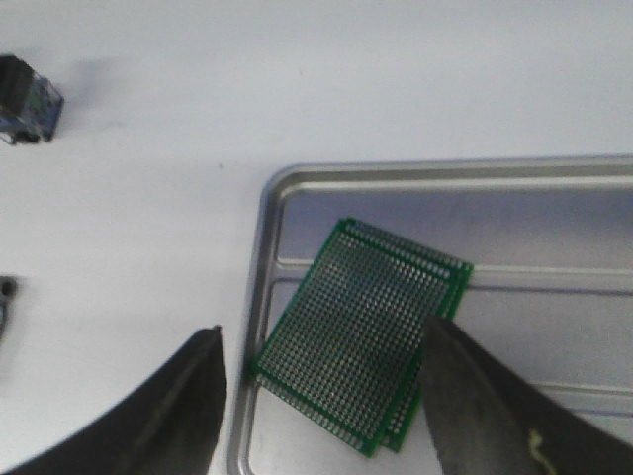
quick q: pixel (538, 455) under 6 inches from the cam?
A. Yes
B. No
A. Yes

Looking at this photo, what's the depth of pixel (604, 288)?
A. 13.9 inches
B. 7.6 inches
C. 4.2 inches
B. 7.6 inches

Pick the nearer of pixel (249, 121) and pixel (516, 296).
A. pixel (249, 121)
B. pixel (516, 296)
B. pixel (516, 296)

